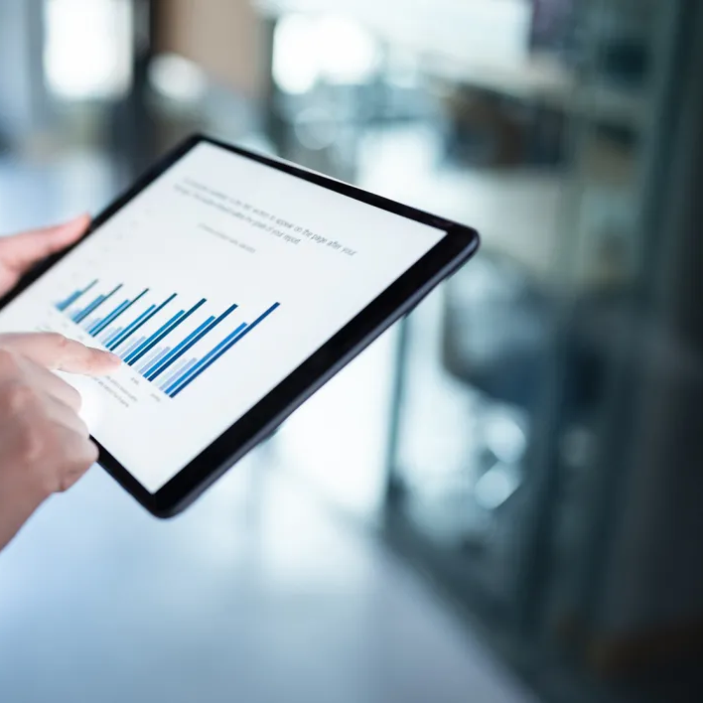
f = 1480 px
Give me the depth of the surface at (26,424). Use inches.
The depth is 24.8 in.
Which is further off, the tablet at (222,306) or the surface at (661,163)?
Probably the surface at (661,163).
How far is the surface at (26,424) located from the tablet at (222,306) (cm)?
I get 15.4 cm.
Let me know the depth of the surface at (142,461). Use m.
About 0.701 m from the camera.
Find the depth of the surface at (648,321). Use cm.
About 127.3 cm.
